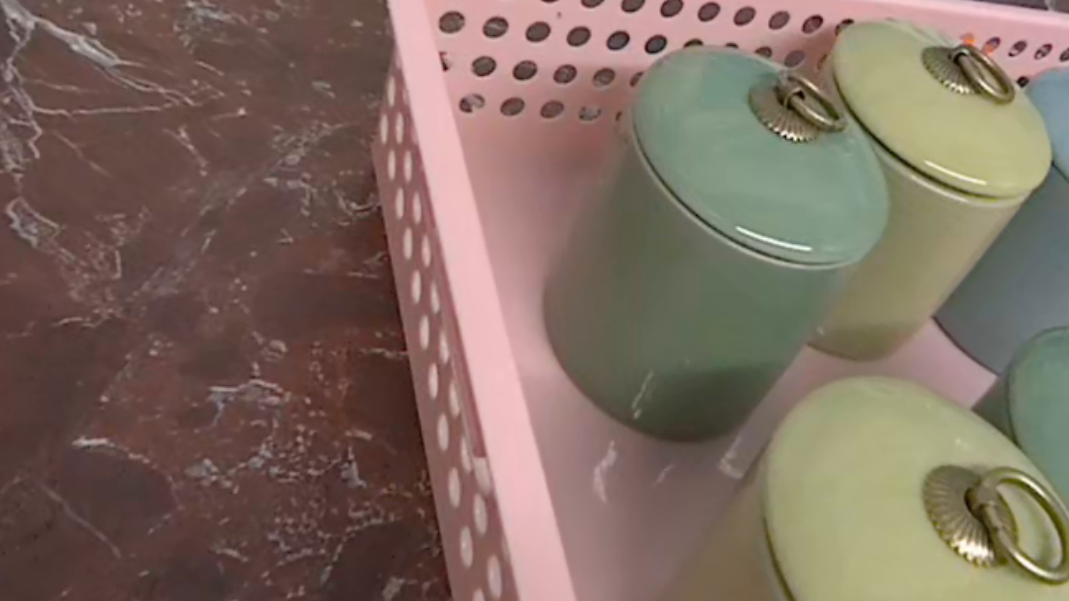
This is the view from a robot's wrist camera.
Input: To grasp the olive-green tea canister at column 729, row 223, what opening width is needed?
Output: The olive-green tea canister at column 729, row 223 measures 0.072 m across.
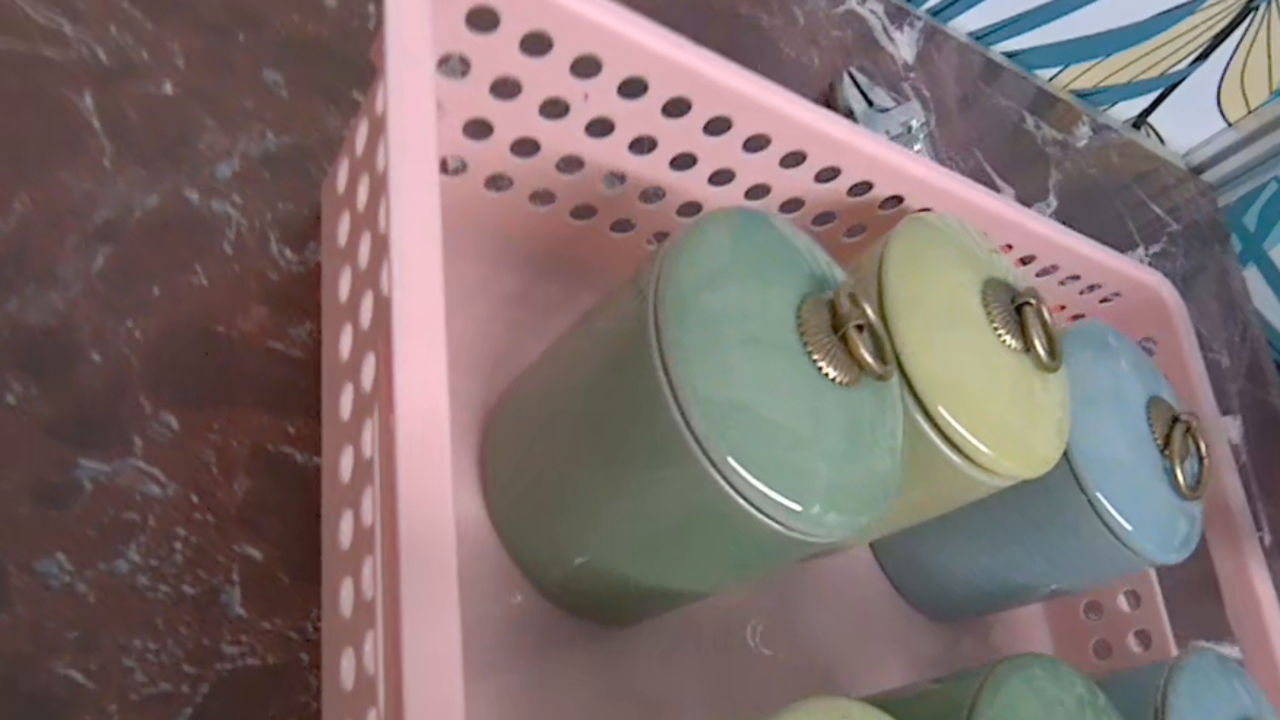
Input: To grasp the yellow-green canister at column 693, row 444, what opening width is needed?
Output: The yellow-green canister at column 693, row 444 measures 0.075 m across.
